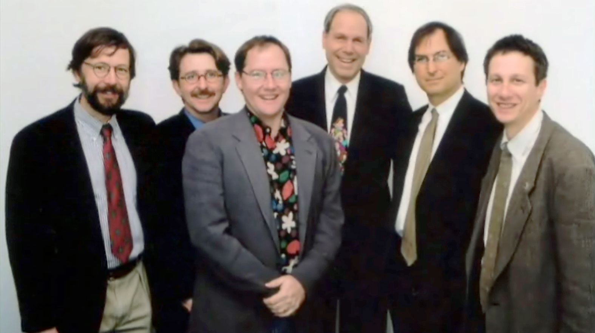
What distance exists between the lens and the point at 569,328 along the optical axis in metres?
1.55

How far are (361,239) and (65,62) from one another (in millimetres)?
1214

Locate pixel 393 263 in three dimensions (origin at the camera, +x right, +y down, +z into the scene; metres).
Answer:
(0.34, 0.34, 2.02)

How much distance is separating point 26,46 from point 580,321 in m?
1.98

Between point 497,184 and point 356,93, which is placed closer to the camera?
point 497,184

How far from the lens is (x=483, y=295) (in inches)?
68.1

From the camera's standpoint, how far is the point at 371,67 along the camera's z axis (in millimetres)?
2053

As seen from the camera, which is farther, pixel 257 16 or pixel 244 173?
pixel 257 16

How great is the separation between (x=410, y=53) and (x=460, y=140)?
0.36m

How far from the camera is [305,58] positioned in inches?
80.9

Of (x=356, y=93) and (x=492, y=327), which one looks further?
(x=356, y=93)

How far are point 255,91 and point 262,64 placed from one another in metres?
0.08

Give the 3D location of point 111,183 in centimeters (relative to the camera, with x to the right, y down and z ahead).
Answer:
(-58, 5, 180)

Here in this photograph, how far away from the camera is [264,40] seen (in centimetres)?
171

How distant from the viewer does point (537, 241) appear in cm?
157

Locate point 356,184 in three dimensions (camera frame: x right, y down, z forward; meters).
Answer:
(0.21, 0.06, 1.99)

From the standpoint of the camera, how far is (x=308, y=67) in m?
2.06

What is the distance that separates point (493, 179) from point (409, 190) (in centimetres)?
30

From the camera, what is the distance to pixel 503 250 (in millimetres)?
1648

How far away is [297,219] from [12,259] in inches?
34.9

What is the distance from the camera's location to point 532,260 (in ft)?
5.20
